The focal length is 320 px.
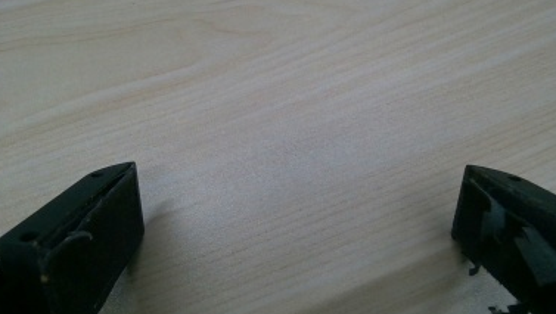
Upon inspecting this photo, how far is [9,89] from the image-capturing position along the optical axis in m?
0.123

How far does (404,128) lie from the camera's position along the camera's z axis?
0.385 feet

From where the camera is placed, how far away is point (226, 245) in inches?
3.88

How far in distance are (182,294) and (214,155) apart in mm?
45

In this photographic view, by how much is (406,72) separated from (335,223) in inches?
2.71

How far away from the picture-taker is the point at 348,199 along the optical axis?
0.106m

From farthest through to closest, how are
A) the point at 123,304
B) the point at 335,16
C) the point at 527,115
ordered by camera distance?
the point at 335,16, the point at 527,115, the point at 123,304

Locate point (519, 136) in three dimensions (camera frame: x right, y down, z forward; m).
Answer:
(0.086, -0.007, 0.116)

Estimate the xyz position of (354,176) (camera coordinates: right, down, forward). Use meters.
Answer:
(0.026, 0.007, 0.109)

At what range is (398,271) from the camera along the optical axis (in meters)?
0.096

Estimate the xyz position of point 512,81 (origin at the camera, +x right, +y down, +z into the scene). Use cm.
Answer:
(9.1, -2.9, 12.7)

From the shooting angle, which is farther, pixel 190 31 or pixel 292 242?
pixel 190 31

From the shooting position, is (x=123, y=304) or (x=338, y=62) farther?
(x=338, y=62)

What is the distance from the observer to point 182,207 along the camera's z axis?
0.104 m

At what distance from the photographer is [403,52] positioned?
13.3cm

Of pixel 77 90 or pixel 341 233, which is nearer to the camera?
pixel 341 233

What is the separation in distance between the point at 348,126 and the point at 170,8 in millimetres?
97

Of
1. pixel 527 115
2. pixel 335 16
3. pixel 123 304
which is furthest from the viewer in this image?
pixel 335 16

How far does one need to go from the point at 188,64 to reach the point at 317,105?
2.18 inches

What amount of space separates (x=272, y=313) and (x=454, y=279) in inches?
2.17

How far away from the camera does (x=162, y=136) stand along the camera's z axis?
11.5 centimetres

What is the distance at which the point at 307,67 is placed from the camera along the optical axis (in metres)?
0.129

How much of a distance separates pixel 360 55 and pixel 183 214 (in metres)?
0.093
